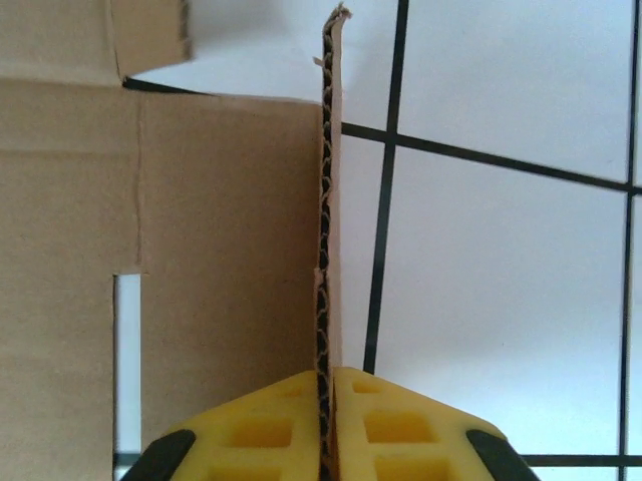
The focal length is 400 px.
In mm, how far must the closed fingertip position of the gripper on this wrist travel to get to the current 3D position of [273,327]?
29

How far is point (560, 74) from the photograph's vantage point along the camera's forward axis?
5.75 inches

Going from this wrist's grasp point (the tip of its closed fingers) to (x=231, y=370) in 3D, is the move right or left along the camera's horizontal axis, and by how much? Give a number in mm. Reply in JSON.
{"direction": "left", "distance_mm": 27}

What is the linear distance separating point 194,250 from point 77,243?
30mm

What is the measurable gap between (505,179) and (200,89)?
0.341 ft

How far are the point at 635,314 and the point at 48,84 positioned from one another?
207mm

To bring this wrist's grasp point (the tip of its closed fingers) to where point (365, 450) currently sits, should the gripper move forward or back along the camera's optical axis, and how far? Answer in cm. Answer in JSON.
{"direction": "back", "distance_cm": 3.5}

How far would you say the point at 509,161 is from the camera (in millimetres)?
138

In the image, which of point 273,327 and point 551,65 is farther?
point 551,65

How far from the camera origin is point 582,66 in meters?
0.149

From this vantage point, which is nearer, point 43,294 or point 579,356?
point 43,294

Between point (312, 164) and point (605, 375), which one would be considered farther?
point (605, 375)

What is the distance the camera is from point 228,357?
0.111m

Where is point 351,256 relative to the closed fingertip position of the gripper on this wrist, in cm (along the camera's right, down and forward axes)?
(0.7, -3.1, 2.8)

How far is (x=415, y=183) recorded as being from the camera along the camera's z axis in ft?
0.421

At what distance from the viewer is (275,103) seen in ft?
0.390

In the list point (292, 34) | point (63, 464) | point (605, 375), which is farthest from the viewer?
point (605, 375)

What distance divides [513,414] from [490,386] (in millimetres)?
13

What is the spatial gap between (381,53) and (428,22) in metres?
0.022

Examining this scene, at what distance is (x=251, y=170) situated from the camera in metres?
0.116

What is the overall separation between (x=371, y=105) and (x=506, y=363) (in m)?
0.096

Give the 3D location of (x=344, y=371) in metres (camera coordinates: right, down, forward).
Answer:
(0.005, 0.028, 0.089)

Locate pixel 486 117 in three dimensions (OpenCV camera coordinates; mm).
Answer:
(57, -44, 137)

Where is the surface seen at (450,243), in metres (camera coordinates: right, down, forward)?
(0.043, -0.001, 0.130)

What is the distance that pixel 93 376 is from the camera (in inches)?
4.03

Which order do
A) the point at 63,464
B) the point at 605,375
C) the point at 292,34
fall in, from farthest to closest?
the point at 605,375 > the point at 292,34 > the point at 63,464

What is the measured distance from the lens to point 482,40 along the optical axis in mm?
138
